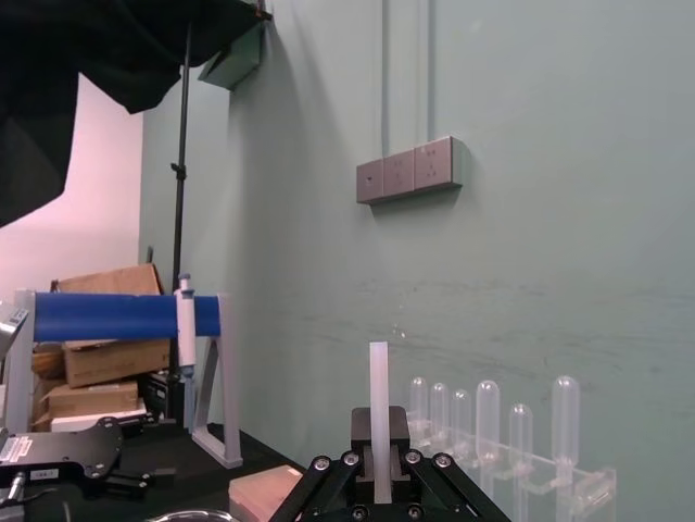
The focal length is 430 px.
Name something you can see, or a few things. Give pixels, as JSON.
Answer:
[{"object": "stirring rod", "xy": [378, 390]}]

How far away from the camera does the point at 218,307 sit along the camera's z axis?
0.730m

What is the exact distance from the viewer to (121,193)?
2.408 m

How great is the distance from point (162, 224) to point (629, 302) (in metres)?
2.119

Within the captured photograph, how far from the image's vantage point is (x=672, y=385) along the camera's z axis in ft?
1.764

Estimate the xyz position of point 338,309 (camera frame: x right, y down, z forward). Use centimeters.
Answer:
(-3.4, 10.3, 106.5)

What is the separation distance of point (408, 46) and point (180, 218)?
28.80 inches

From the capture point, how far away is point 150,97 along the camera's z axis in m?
1.233

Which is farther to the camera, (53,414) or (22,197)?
(53,414)

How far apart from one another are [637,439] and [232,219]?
4.378ft

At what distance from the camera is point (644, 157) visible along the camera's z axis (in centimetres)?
57.2

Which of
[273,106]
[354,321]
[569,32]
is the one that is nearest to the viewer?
[569,32]

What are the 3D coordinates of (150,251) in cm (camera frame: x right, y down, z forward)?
(-108.8, -8.8, 230.1)

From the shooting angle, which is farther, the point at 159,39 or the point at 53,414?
the point at 53,414

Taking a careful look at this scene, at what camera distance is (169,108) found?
2.146 m

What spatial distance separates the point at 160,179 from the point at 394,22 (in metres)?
1.700

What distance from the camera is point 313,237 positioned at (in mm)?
1159

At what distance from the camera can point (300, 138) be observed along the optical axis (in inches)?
48.20
